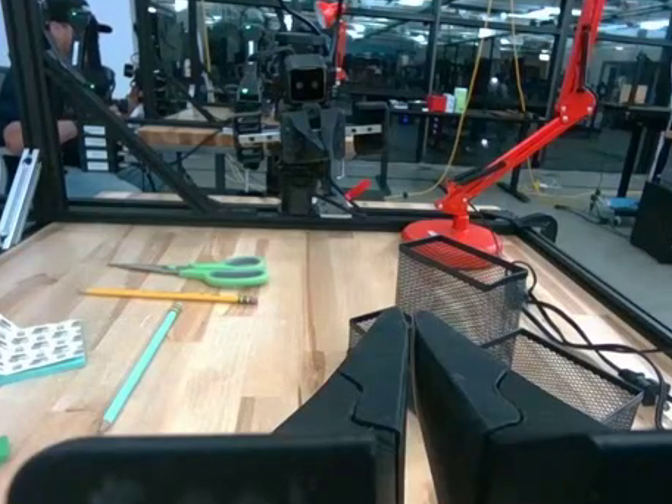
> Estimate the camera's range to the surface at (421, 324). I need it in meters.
0.094 m.
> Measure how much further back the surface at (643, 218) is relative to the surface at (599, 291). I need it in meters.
2.674 m.
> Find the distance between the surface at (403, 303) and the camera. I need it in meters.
0.440 m.
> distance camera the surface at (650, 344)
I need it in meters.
0.467 m.
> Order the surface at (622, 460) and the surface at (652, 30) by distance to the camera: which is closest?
The surface at (622, 460).
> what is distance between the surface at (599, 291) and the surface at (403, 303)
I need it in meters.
0.289 m.
